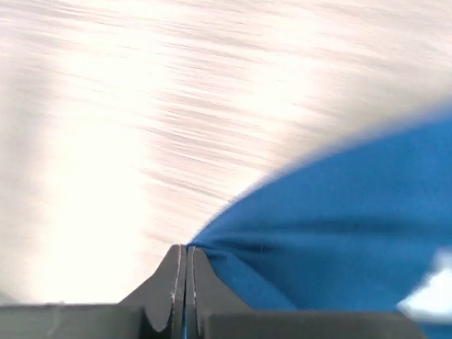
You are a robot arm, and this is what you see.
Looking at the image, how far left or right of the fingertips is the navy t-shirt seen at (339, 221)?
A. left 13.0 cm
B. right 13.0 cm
B

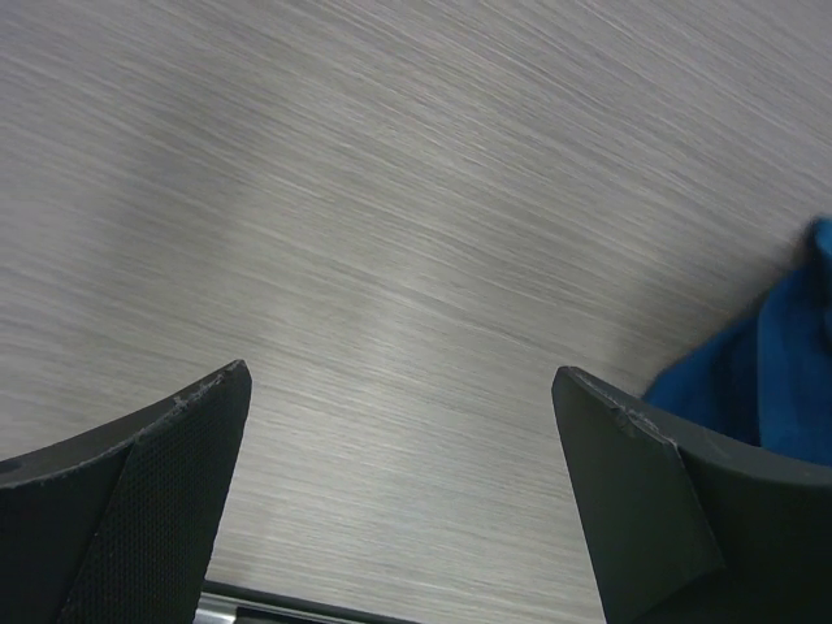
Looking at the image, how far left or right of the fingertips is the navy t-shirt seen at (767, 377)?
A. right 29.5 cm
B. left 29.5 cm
A

